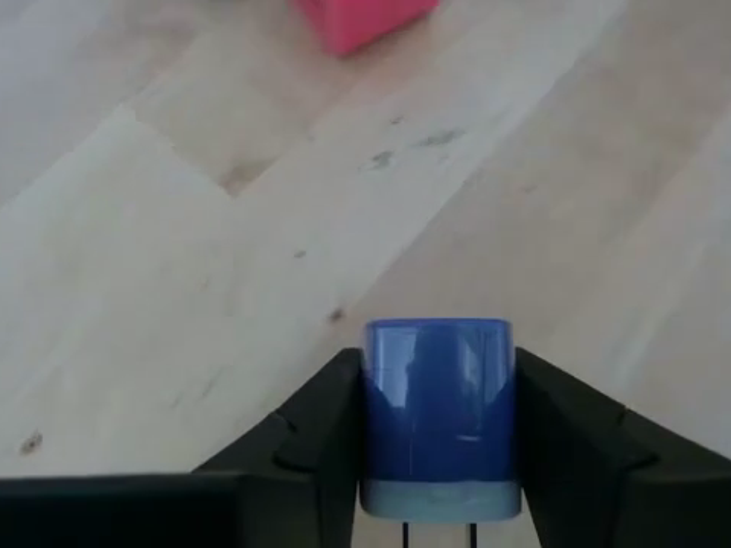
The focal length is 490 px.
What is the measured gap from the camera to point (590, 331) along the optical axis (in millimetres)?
142

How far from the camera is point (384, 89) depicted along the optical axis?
6.18 inches

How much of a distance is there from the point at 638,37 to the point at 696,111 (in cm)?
3.2

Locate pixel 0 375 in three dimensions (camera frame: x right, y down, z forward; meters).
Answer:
(-0.098, 0.027, 0.134)

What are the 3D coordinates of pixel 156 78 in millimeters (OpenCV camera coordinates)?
(-65, -61, 155)

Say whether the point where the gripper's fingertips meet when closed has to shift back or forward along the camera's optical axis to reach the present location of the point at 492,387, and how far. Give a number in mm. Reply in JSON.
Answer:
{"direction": "back", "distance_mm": 21}

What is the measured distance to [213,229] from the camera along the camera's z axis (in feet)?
0.476

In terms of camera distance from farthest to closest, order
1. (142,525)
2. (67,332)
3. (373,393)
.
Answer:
(67,332), (373,393), (142,525)

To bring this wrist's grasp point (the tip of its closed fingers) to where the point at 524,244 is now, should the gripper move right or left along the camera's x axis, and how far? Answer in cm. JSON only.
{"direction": "right", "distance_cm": 3.4}

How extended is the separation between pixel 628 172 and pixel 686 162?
21 millimetres

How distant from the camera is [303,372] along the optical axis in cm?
13.7

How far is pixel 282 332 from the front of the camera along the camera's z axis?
0.457 ft

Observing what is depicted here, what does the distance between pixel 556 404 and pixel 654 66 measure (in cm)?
14.2

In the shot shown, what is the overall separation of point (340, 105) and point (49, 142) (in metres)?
0.087

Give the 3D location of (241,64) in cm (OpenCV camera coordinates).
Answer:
(-3.9, -6.6, 15.7)

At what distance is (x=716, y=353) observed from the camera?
141mm

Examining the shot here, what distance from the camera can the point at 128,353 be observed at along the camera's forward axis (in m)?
0.137

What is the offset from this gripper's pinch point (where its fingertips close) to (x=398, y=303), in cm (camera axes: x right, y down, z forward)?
(-0.5, -1.2, 3.3)

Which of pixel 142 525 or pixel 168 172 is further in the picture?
pixel 168 172

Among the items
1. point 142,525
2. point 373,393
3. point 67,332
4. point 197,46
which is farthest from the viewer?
point 197,46

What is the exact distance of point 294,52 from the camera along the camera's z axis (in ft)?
0.521

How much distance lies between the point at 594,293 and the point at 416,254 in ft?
0.179

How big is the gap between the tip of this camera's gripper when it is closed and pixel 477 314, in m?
0.039

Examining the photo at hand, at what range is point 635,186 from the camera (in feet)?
0.500

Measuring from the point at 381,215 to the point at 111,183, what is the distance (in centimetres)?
8.0

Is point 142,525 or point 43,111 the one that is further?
point 43,111
